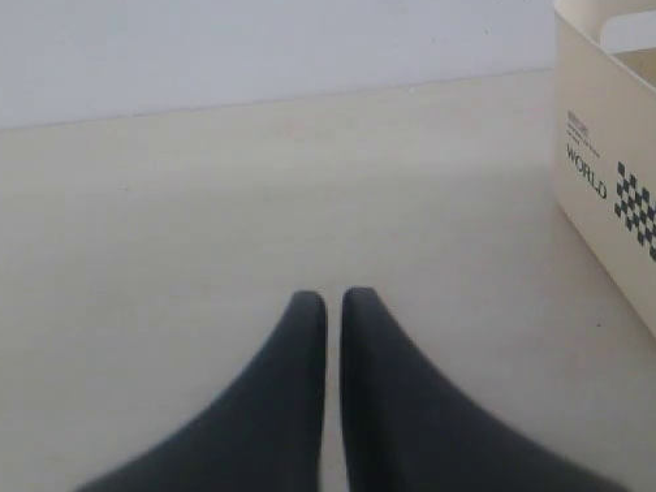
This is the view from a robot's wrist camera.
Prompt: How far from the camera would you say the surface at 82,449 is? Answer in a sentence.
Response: The surface at 82,449 has a depth from the camera of 353 mm.

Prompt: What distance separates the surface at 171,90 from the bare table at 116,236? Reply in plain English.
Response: Straight-line distance, the surface at 171,90 to the bare table at 116,236: 235 mm.

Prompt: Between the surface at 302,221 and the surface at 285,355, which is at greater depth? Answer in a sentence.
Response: Looking at the surface at 302,221 and the surface at 285,355, the one further back is the surface at 302,221.

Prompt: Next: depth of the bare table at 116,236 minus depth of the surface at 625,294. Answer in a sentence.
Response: The offset in depth of the bare table at 116,236 relative to the surface at 625,294 is 131 mm.

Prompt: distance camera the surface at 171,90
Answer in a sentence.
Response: From the viewpoint of this photo, the surface at 171,90 is 685 mm away.

